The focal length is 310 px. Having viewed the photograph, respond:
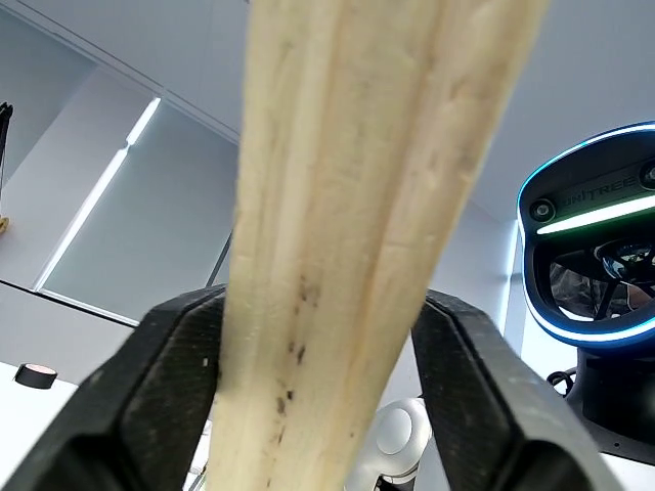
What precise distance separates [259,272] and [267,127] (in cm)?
2.7

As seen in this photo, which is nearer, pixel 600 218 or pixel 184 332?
pixel 184 332

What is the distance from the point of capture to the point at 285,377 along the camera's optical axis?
72 millimetres

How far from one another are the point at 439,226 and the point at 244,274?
39 mm

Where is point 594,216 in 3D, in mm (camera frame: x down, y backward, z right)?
(-30, -181, 155)

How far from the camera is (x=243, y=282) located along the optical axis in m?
0.065

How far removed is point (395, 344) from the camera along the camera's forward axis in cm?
6.8

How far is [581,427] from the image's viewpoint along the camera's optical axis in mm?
50

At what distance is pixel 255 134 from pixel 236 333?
0.138ft

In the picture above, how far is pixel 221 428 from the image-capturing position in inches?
3.19

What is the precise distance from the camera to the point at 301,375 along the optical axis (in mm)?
72

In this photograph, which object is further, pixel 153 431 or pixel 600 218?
pixel 600 218

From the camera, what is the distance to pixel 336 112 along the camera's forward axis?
5.2 centimetres

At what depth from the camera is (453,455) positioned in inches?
2.40

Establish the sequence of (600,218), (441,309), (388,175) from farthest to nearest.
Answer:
(600,218) → (441,309) → (388,175)

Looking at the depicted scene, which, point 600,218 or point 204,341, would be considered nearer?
point 204,341

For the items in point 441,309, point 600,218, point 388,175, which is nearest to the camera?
point 388,175

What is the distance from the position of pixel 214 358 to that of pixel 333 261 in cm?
3.8

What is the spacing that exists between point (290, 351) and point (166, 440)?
1.09 inches

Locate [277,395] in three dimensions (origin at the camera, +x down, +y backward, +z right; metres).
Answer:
(0.030, -0.074, -0.012)

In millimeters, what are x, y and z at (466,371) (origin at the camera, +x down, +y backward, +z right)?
(20, -60, 27)

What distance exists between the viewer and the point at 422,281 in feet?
0.201

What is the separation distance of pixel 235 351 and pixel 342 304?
2.8 cm
